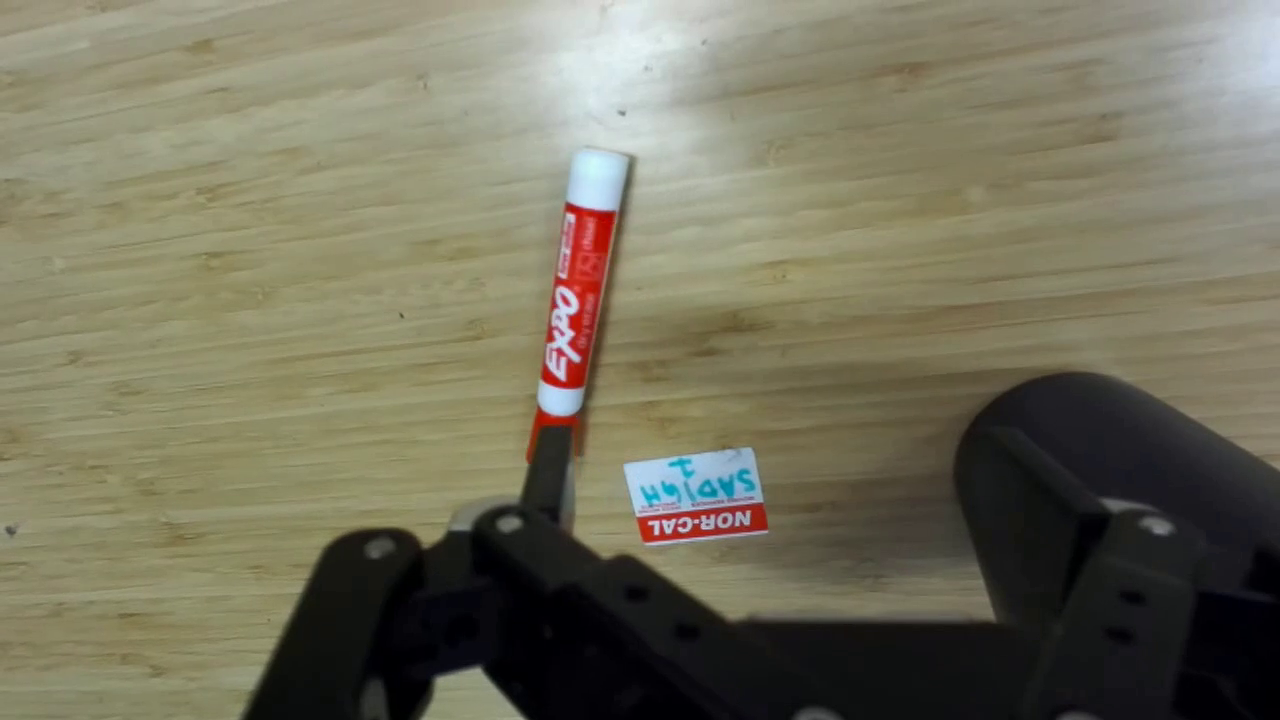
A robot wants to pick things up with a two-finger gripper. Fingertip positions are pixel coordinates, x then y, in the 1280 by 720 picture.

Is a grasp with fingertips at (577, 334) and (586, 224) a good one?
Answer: No

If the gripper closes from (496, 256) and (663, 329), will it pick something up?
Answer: Yes

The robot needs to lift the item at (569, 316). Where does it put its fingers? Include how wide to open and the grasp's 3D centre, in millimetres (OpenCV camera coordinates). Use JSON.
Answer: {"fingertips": [[526, 267], [637, 294]], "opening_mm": 40, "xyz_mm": [-20, -29, 259]}

